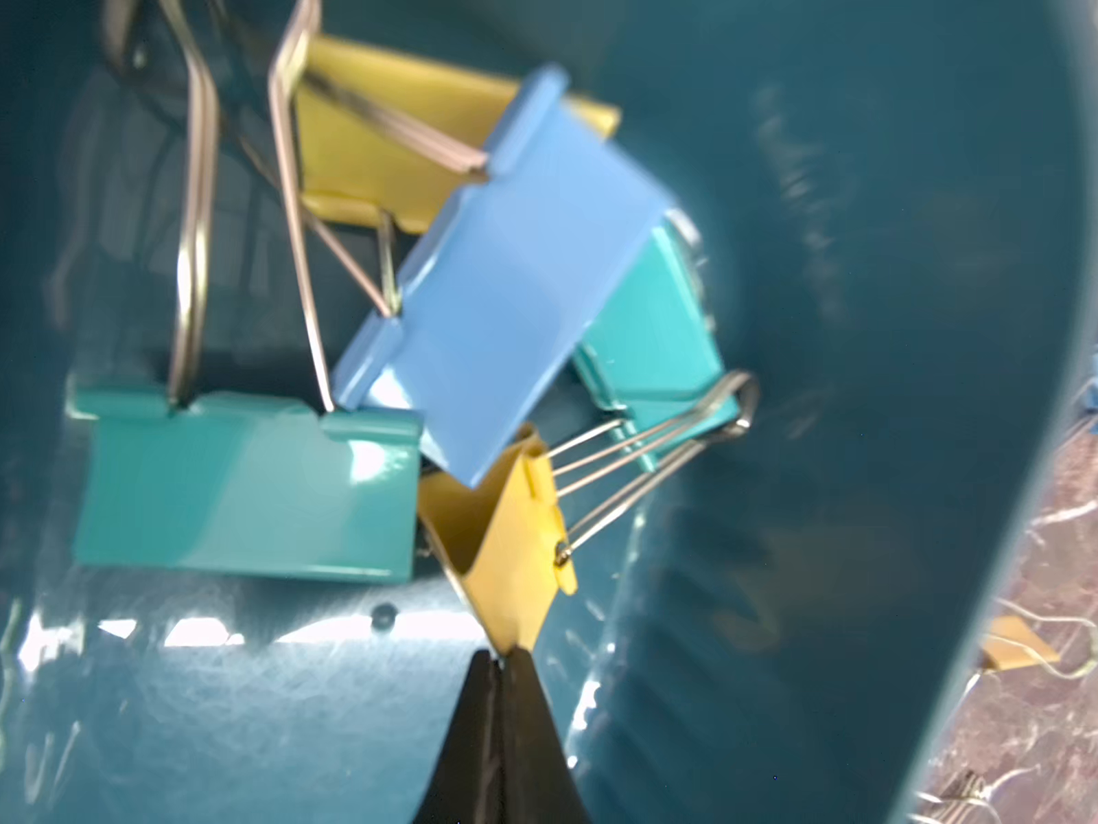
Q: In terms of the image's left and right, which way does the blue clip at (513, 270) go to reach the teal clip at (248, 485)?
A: left
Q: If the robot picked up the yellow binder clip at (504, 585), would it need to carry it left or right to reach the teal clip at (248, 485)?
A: left
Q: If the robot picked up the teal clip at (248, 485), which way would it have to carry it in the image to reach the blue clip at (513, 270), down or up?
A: up
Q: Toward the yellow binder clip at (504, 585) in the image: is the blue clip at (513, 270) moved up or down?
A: down
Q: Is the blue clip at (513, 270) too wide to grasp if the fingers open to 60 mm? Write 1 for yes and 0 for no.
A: 0
